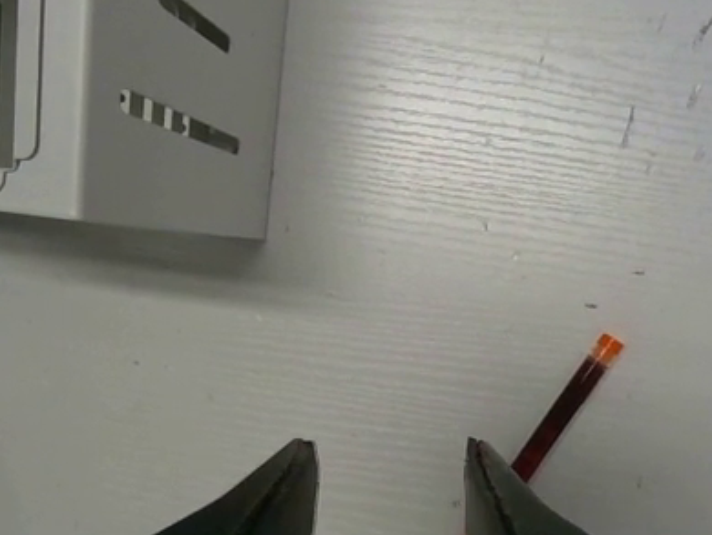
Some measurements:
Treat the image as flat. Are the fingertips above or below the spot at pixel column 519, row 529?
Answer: The fingertips appear above the spot at pixel column 519, row 529 in the image.
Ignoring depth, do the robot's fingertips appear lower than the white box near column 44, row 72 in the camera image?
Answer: Yes.
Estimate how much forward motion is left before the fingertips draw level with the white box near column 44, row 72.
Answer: About 8.0 centimetres.
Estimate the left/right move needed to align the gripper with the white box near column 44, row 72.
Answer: Estimate: 8.4 centimetres left.
